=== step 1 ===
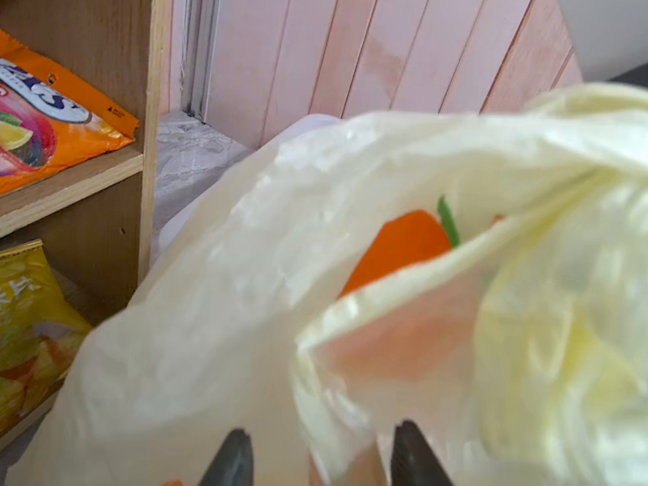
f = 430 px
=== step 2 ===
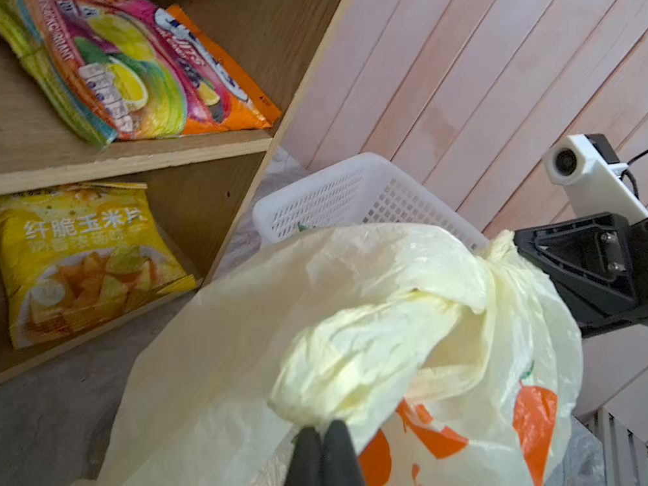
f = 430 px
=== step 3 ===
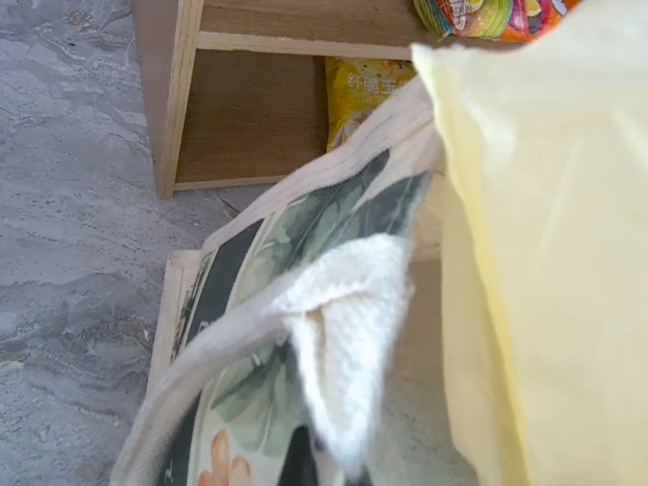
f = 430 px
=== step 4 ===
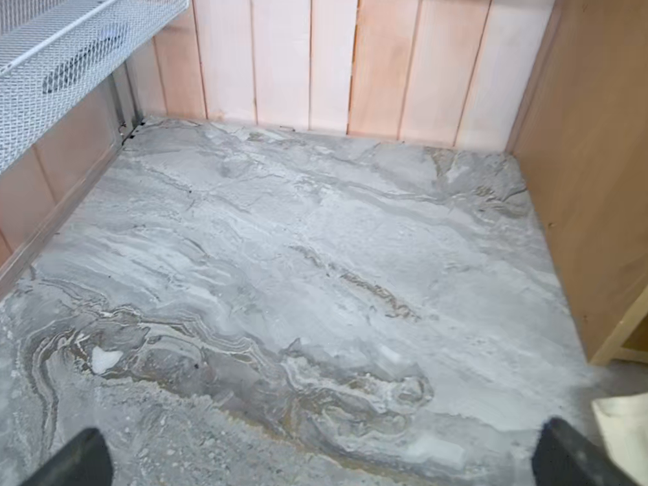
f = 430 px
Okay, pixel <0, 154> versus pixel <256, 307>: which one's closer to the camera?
pixel <0, 154>
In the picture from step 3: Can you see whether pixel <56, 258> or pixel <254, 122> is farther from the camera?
pixel <254, 122>
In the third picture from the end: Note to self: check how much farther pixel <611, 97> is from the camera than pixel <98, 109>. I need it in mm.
364 mm
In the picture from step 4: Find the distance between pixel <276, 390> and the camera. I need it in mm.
303 mm
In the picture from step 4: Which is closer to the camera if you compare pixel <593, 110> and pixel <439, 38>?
pixel <593, 110>
